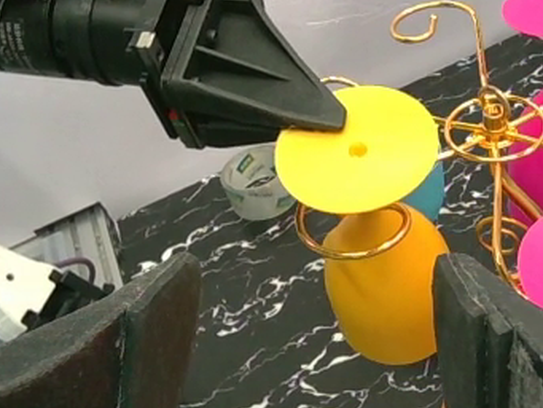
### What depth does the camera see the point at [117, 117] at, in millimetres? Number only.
859

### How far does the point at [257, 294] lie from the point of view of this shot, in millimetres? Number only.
725

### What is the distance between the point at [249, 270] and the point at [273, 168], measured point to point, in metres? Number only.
0.149

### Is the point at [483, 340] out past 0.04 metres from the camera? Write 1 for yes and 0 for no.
1

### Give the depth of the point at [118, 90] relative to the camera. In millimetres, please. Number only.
837

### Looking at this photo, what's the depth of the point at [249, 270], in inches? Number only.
29.8

